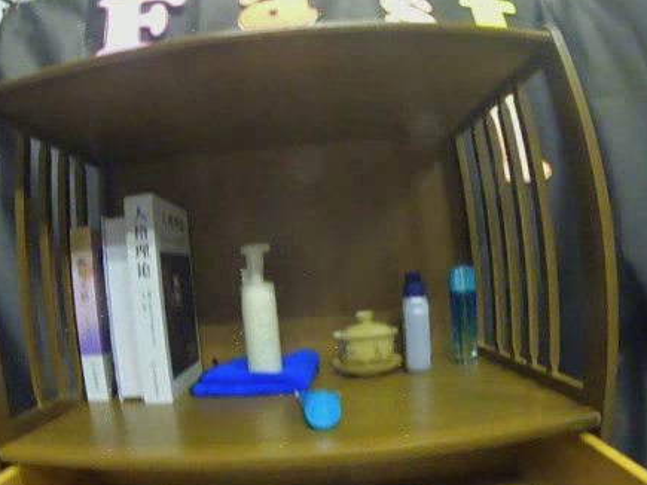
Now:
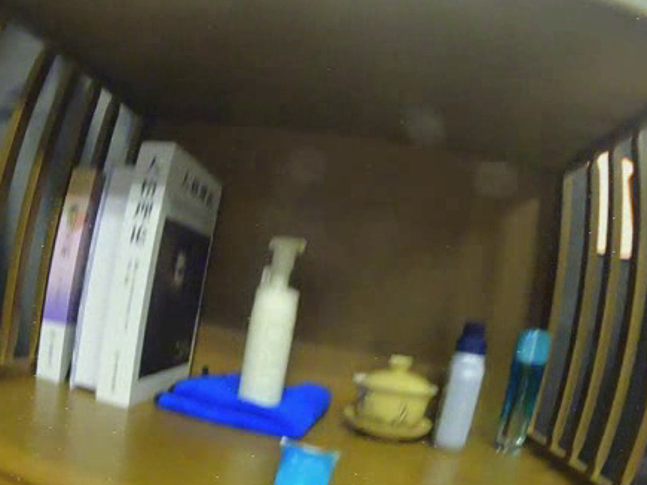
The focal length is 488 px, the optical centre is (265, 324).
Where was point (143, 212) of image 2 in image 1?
[142, 252]
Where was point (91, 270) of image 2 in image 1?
[111, 307]
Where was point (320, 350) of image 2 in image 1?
[301, 321]
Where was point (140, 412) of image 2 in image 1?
[182, 403]
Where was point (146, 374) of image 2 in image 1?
[177, 374]
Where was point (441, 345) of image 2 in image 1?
[392, 295]
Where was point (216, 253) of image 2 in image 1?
[196, 267]
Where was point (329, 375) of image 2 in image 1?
[313, 339]
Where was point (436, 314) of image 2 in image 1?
[383, 270]
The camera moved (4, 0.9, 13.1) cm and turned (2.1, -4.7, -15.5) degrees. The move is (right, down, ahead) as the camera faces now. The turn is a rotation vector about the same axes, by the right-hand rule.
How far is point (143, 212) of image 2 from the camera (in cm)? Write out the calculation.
Same point in image 1: (142, 252)
Lens distortion: too large to triangulate
Depth by eye: about 40.5 cm
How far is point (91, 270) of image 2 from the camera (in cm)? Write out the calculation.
Same point in image 1: (111, 307)
Lens distortion: too large to triangulate
Depth by eye: about 42.9 cm
